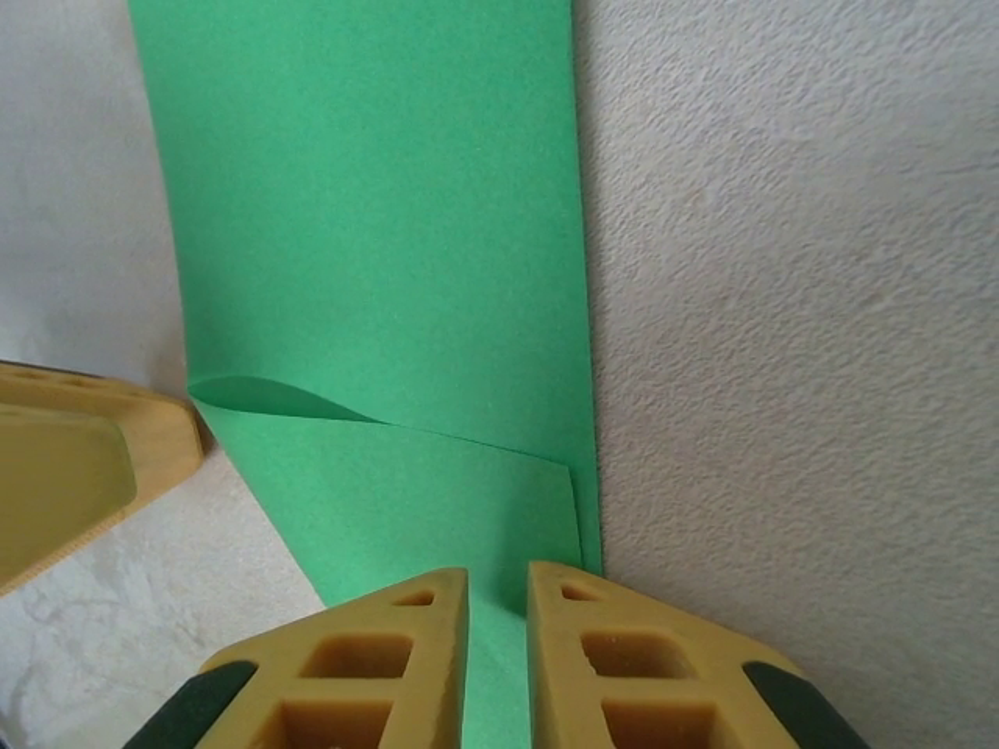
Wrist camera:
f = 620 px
Prompt: What distance is the green sheet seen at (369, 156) from the camera at in cm? Leave out the unit.
Response: 9.6

Prompt: In the image from the wrist camera, what shift lines the gripper up on the green sheet in cm?
Response: left: 2.1 and up: 5.9

